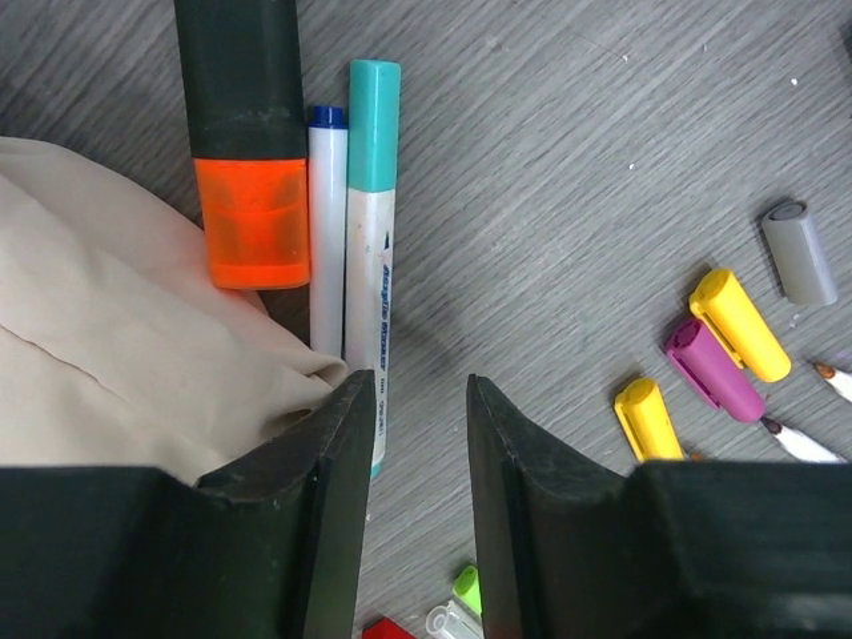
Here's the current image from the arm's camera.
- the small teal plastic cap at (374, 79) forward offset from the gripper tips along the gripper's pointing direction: 0.038 m
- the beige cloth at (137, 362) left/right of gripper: left
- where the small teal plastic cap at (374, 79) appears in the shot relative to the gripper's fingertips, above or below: above
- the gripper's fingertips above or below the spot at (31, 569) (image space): above
